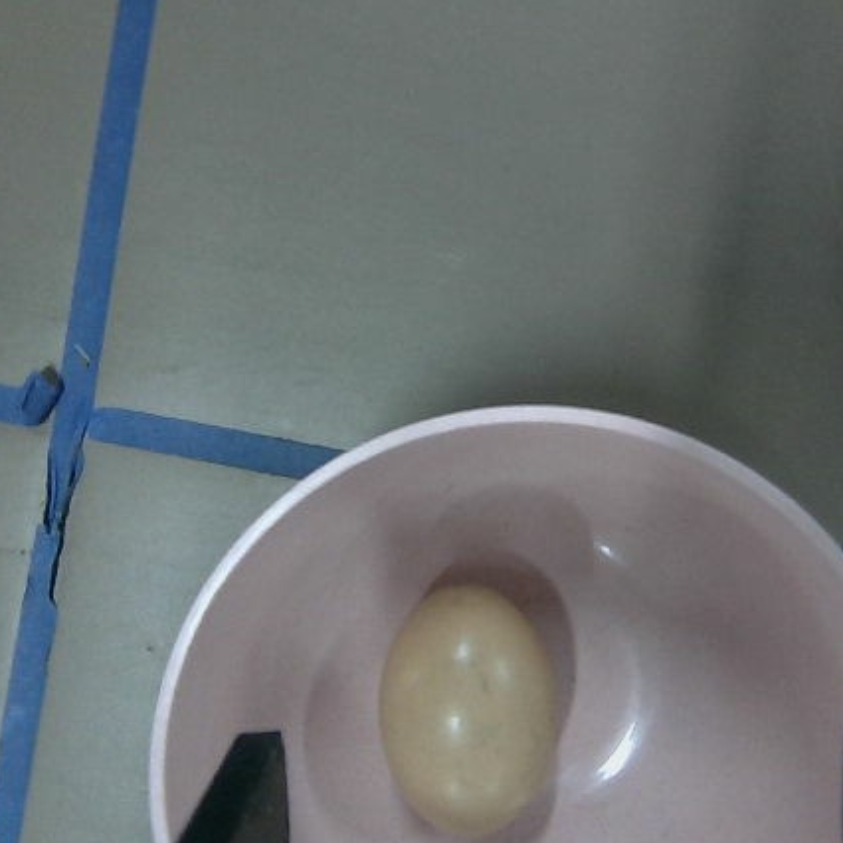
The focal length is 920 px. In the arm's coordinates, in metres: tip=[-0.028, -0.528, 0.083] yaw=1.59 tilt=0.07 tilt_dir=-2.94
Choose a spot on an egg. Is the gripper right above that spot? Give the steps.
Egg: at (468, 673)
Going straight down, the gripper lands at: (545, 664)
Offset right in the image: about -0.018 m
Offset up in the image: about -0.001 m
Image right, in the arm's axes = (cos(yaw), sin(yaw)) = (cos(1.59), sin(1.59)) = (-0.019, 1.000)
Image up, in the arm's axes = (-sin(yaw), cos(yaw)) = (-1.000, -0.019)
Move = offset right * image right + offset up * image up = -0.018 * (-0.019, 1.000) + (-0.001) * (-1.000, -0.019) = (0.001, -0.018) m
New position = tip + move = (-0.028, -0.528) + (0.001, -0.018) = (-0.027, -0.546) m
Length of the move = sqrt(0.001^2 + (-0.018)^2) = 0.018 m
Lined up (within 0.02 m)? 0.018 < 0.02, so yes
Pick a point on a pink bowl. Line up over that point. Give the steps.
Pink bowl: at (717, 638)
Going straight down, the gripper lands at: (545, 664)
Offset right in the image: about 0.042 m
Offset up in the image: about 0.002 m
Image right, in the arm's axes = (cos(yaw), sin(yaw)) = (cos(1.59), sin(1.59)) = (-0.019, 1.000)
Image up, in the arm's axes = (-sin(yaw), cos(yaw)) = (-1.000, -0.019)
Move = offset right * image right + offset up * image up = 0.042 * (-0.019, 1.000) + 0.002 * (-1.000, -0.019) = (-0.003, 0.042) m
New position = tip + move = (-0.028, -0.528) + (-0.003, 0.042) = (-0.031, -0.486) m
Length of the move = sqrt((-0.003)^2 + 0.042^2) = 0.042 m
Already lined up (within 0.02 m)? 0.042 >= 0.02, so no
